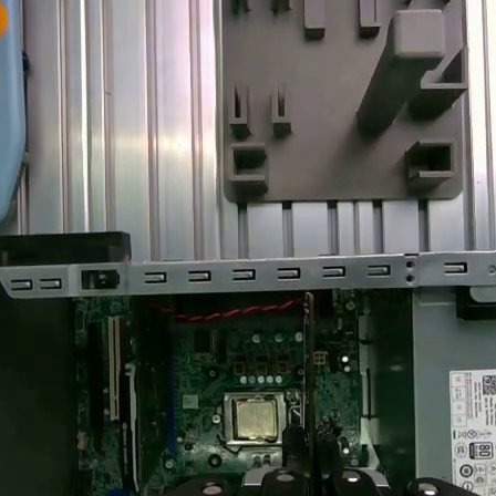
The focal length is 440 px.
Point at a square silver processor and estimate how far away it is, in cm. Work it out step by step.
Position in the image: (254, 415)
Edges: (224, 419), (286, 419)
Apparent size = 286 - 224 = 62 px
Actual size: about 5.2 cm
Distance = focal length * actual size / apparent size = 440 * 5.2 / 62 = 36.9 cm
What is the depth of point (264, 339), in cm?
37.2
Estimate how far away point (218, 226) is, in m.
0.386
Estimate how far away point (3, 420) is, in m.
0.282
